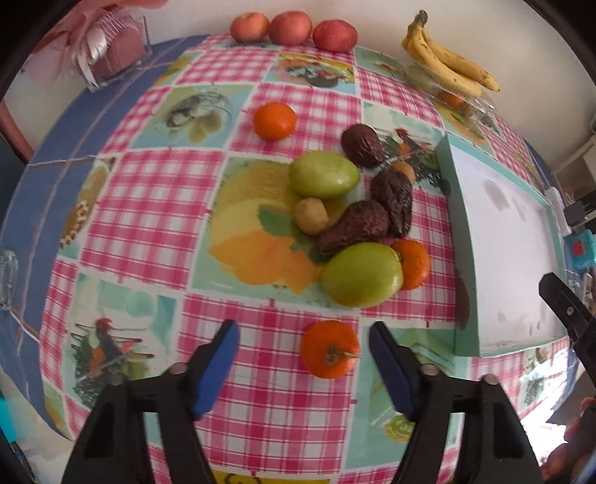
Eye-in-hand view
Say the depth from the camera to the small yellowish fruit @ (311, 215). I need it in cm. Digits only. 14.7
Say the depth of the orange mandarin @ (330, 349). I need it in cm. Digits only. 11.6
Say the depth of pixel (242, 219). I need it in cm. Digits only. 16.0
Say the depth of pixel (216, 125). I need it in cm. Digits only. 18.4
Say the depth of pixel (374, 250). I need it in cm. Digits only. 12.5
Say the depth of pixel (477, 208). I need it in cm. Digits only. 19.7
